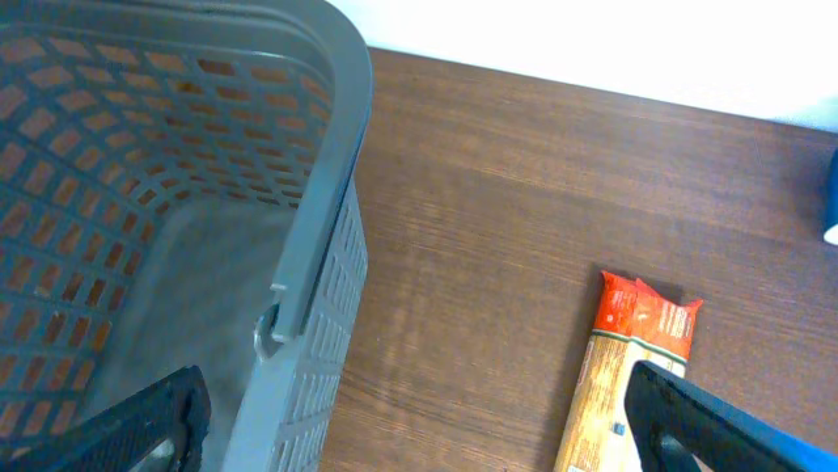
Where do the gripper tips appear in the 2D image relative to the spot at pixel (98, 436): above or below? above
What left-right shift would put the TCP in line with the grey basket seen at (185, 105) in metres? 0.177 to the left
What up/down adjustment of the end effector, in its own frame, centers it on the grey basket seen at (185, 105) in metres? 0.021 up
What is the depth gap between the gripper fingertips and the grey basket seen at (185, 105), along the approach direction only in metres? 0.257
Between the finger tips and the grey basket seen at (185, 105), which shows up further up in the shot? the grey basket seen at (185, 105)
